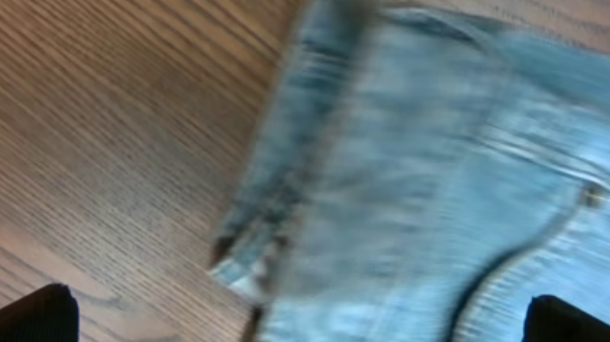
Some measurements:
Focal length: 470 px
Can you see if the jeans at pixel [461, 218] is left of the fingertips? No
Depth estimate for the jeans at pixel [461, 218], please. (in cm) Approx. 23.9 centimetres
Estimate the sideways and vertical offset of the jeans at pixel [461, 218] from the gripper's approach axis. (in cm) Right 8.1 centimetres, down 6.6 centimetres
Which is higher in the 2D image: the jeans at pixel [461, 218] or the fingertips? The jeans at pixel [461, 218]
